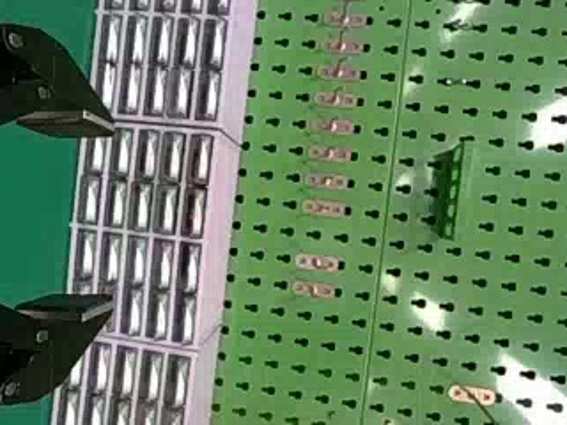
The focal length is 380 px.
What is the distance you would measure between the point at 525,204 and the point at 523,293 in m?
0.156

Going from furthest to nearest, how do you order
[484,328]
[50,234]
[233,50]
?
[484,328] > [233,50] > [50,234]

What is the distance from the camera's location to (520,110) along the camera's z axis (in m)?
0.676

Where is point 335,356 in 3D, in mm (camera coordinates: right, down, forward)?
(96, 266, 702)

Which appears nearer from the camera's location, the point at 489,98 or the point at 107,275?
the point at 107,275

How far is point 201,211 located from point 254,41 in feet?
1.207

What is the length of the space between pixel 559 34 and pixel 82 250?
878 mm

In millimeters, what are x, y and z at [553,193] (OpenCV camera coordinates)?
(470, -32, 668)

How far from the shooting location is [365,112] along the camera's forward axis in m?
0.701

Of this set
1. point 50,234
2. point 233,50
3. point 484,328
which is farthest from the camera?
point 484,328

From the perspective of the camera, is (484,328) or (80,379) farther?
(484,328)

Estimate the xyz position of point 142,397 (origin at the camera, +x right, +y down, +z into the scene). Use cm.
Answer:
(-21.6, 28.4, 57.6)

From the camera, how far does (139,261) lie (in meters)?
0.576

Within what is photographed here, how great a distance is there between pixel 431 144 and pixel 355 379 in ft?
1.478

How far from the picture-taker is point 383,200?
0.697m

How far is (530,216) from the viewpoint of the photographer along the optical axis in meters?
0.672

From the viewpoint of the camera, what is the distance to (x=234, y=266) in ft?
2.366

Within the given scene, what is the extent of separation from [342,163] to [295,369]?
39.5 centimetres

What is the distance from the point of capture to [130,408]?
572mm

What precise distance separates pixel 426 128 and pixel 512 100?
0.156 metres

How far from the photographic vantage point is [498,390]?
26.55 inches

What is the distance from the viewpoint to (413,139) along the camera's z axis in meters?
0.692

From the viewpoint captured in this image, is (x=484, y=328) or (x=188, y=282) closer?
(x=188, y=282)
